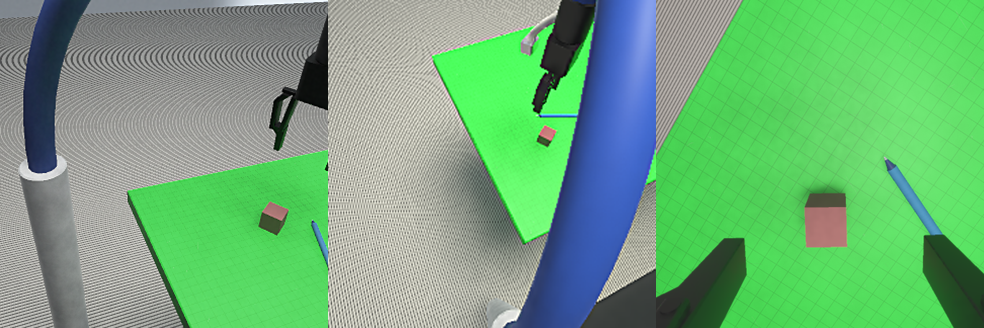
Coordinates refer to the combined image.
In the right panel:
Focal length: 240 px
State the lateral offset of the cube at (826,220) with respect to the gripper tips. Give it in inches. left by 0.2
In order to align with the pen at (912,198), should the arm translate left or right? right
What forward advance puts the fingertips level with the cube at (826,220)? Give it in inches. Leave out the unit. 3.6
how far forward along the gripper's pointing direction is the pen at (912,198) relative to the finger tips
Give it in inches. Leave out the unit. 4.4
